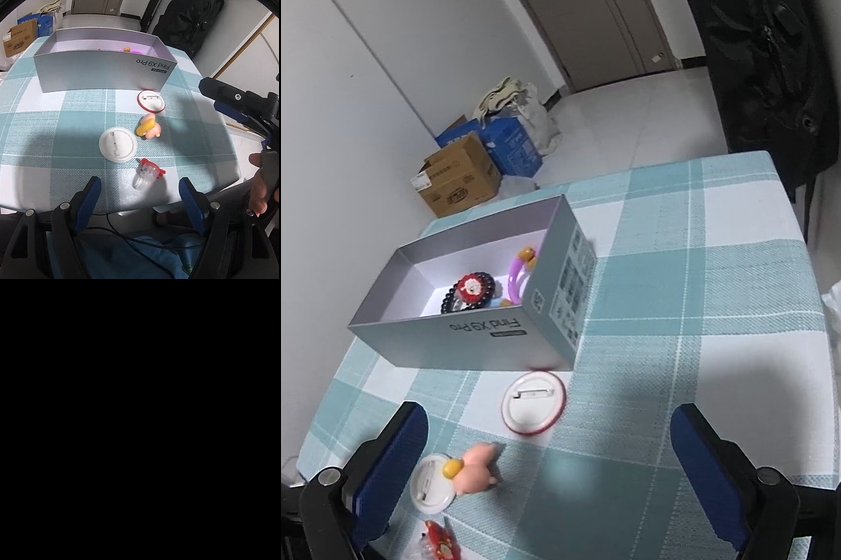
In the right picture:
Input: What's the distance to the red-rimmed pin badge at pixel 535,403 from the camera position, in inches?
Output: Roughly 7.1 inches.
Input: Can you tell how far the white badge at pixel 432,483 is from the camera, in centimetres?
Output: Around 16.7 centimetres.
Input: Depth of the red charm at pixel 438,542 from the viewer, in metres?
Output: That's 0.126 metres.
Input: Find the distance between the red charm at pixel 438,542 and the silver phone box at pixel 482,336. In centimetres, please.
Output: ~12.0 centimetres
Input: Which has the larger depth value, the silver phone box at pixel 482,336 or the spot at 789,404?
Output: The silver phone box at pixel 482,336 is further away.
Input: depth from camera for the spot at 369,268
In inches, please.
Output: The depth is 39.8 inches.
